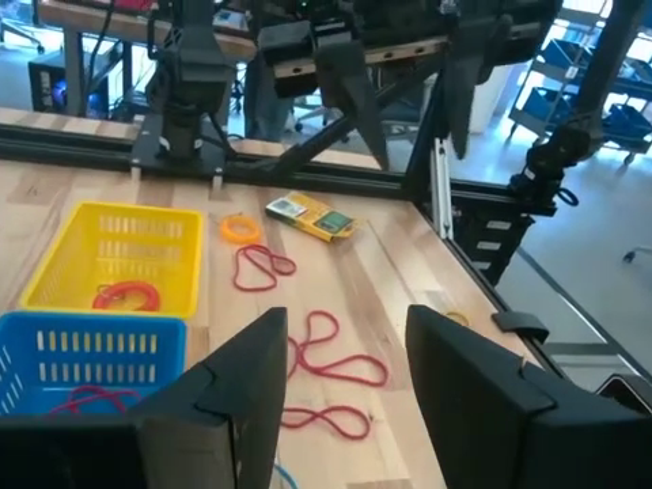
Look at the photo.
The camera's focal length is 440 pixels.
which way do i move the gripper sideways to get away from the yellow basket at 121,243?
Right
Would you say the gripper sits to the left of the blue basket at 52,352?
No
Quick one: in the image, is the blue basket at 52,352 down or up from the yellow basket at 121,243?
Down
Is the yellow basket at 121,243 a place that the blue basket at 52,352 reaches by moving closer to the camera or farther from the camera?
Farther
